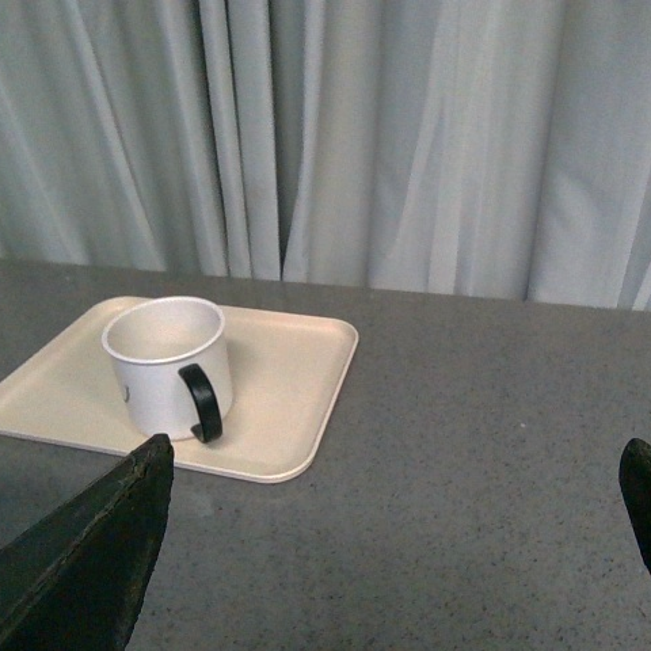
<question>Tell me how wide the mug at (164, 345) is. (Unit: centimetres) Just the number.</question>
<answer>8.4</answer>
